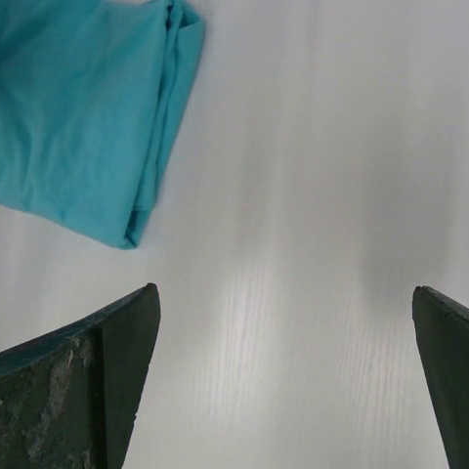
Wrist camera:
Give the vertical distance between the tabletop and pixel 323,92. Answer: Its height is 0.0 centimetres.
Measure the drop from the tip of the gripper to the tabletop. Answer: I'd estimate 16.2 centimetres.
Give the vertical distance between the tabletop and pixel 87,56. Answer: It's 2.9 centimetres up.
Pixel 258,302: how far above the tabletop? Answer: It's 0.0 centimetres up.
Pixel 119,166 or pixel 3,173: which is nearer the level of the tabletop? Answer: It's pixel 119,166.
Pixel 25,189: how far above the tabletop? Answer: It's 3.6 centimetres up.
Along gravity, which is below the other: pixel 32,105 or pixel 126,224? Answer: It's pixel 126,224.
